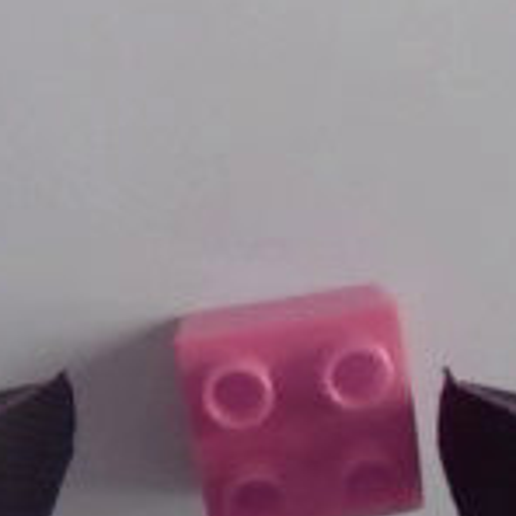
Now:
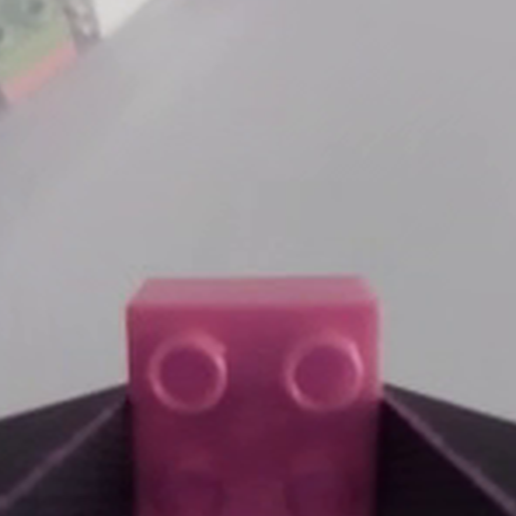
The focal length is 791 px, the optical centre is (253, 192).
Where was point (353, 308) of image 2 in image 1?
moved
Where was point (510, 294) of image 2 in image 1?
[49, 135]
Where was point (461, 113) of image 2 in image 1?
out of view
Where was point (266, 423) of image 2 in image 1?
moved
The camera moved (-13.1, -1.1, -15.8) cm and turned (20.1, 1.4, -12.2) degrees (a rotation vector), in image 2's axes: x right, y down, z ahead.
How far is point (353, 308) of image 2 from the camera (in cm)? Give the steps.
In image 1: it moved, so can't triangulate
Depth by eye: about 9.0 cm
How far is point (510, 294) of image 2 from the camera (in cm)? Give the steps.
In image 1: (49, 135)
Lens distortion: too large to triangulate
Depth by eye: about 27.6 cm
